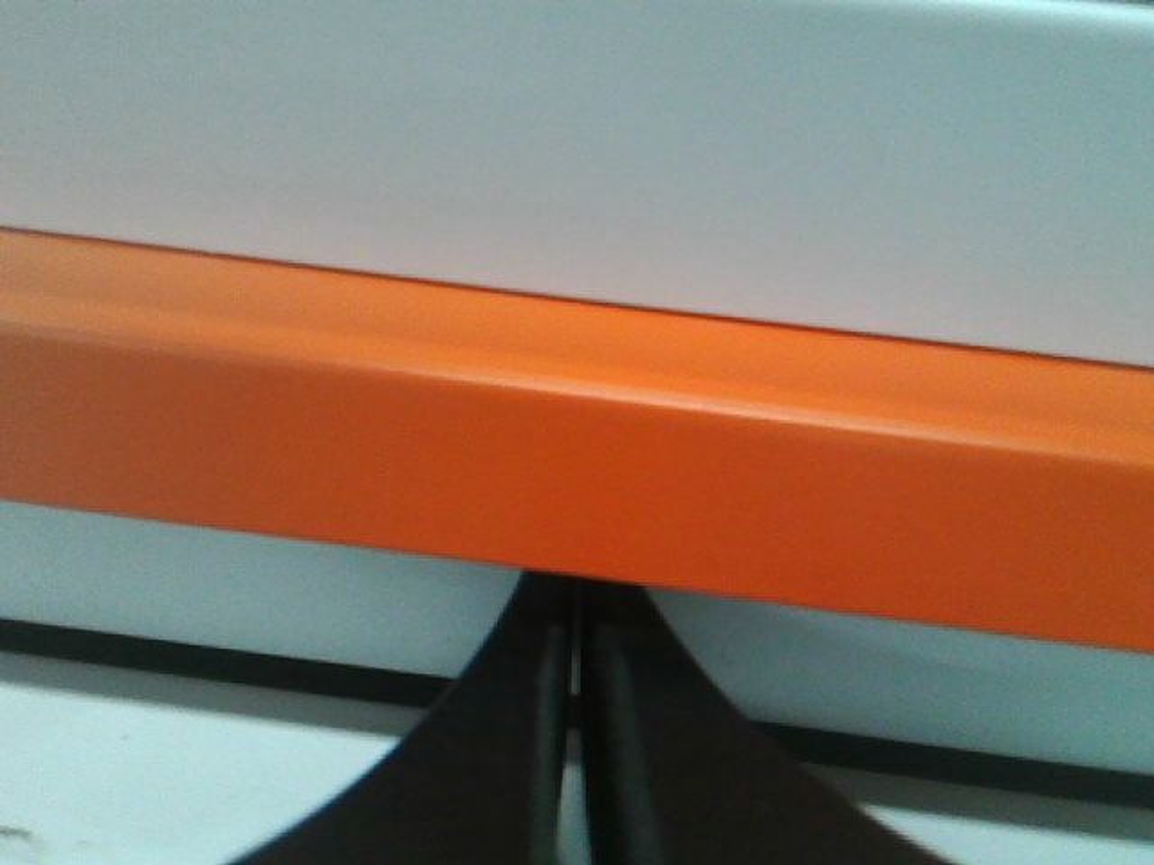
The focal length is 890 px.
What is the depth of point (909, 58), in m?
0.079
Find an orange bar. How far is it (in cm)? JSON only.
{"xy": [947, 485], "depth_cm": 7.8}
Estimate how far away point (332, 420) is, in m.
0.084
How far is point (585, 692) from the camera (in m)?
0.106
